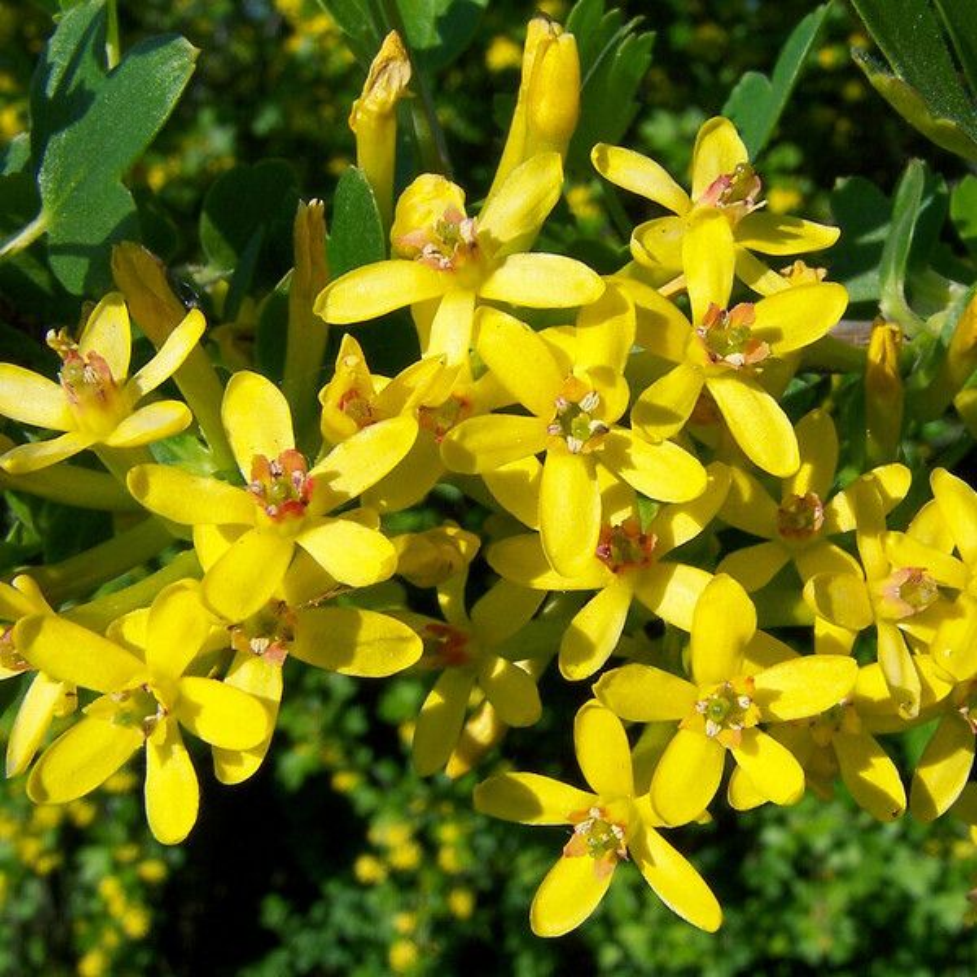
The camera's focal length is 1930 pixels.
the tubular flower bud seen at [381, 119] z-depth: 10.2 cm.
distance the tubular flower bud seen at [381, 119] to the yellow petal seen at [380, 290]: 1.2 cm.
